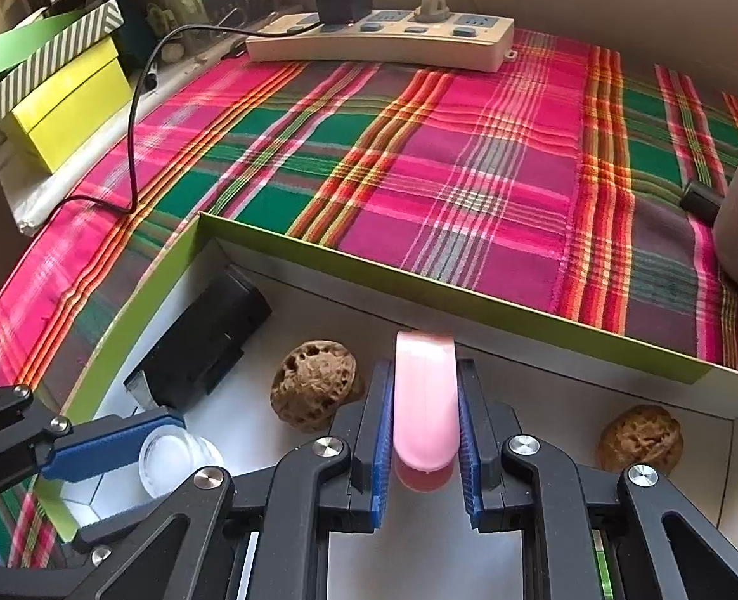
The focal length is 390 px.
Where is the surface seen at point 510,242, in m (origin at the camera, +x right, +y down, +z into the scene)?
(0.062, -0.025, 0.162)

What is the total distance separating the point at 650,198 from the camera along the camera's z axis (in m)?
0.162

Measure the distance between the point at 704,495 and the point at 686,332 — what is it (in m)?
0.070

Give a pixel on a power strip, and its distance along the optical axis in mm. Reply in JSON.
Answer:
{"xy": [384, 35], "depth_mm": 263}

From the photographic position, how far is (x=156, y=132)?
0.948 ft

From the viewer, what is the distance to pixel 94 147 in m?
0.324

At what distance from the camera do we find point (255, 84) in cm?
30.0

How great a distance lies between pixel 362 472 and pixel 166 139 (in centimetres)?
30.9

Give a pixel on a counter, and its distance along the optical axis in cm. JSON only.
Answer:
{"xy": [485, 152], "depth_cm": 19.6}

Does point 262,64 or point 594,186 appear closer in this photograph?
point 594,186

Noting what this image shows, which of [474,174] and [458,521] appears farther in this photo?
[474,174]

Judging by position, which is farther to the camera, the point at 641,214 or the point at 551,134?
the point at 551,134

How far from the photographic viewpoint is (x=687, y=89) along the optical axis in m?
0.218

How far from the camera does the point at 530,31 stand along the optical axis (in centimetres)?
29.2

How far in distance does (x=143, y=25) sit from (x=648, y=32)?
2.144 ft

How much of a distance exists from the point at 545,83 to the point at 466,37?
69mm

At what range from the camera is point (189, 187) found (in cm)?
22.9

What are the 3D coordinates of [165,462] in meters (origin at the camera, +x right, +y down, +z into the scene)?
(-0.071, 0.056, 0.113)

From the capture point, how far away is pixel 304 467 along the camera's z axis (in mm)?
76
